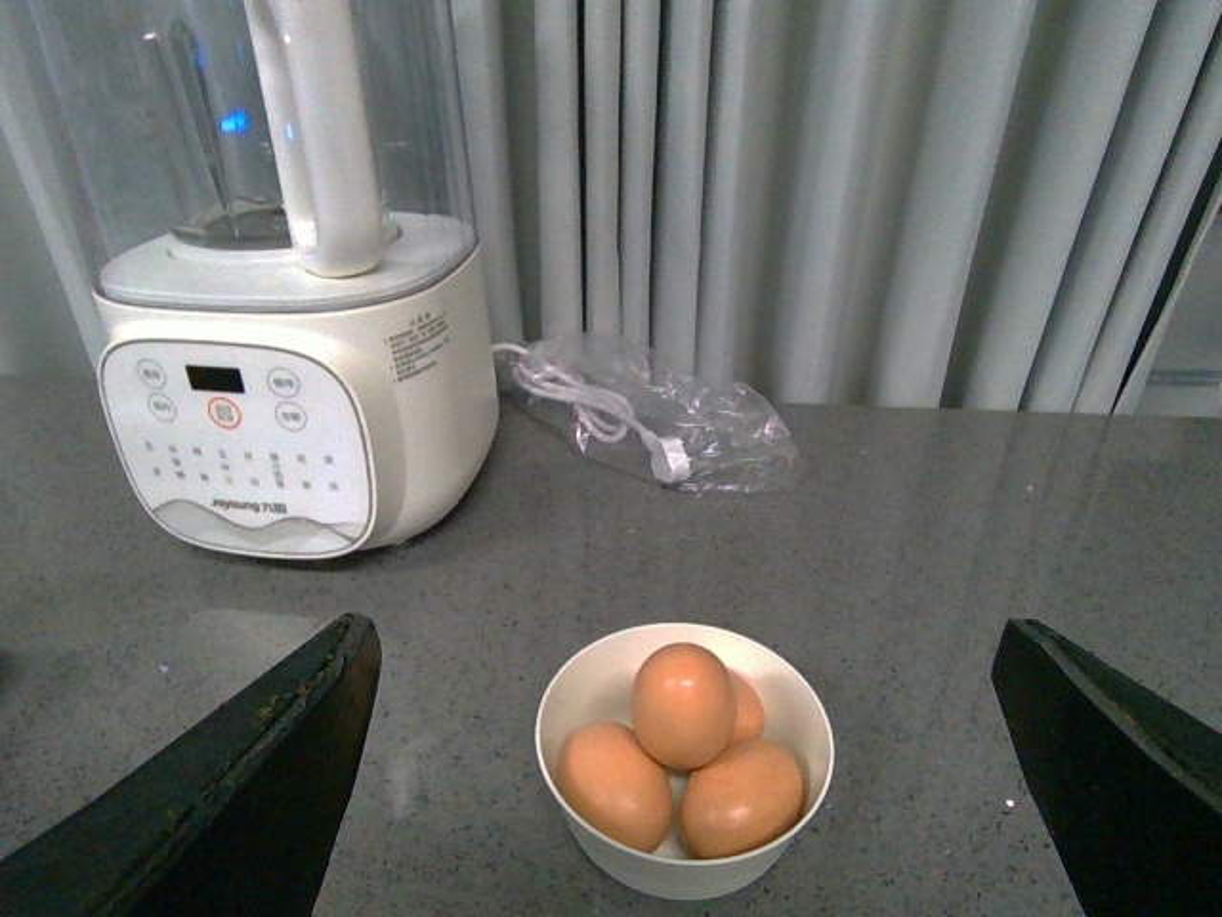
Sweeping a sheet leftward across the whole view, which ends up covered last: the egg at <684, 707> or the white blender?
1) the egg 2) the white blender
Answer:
2)
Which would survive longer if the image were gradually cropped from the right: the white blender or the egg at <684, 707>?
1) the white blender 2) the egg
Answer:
1)
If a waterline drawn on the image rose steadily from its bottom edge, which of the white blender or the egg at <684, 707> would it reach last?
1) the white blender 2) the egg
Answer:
1)
